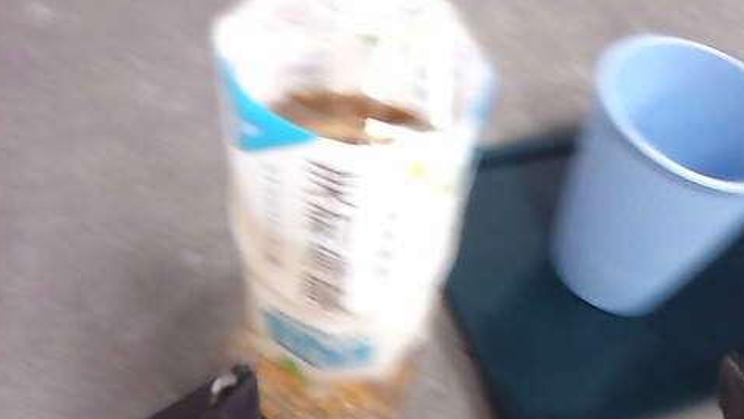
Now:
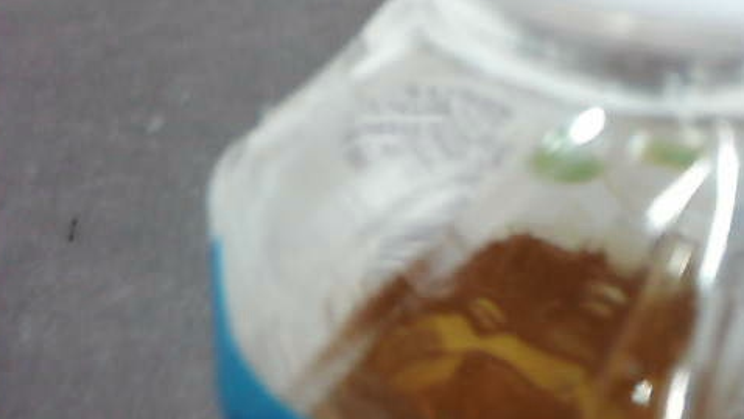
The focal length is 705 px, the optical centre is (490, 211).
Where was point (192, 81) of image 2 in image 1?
out of view
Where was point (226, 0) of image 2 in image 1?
out of view
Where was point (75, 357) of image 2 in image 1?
out of view
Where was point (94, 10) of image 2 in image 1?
out of view
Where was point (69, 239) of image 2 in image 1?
out of view
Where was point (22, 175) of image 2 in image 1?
out of view
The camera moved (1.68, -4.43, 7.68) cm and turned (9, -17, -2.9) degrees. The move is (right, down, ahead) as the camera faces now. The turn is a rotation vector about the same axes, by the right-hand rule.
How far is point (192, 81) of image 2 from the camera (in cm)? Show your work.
Same point in image 1: out of view, so can't triangulate
Estimated depth ≈ 44.6 cm
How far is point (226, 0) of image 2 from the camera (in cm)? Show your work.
Same point in image 1: out of view, so can't triangulate
Estimated depth ≈ 51.6 cm
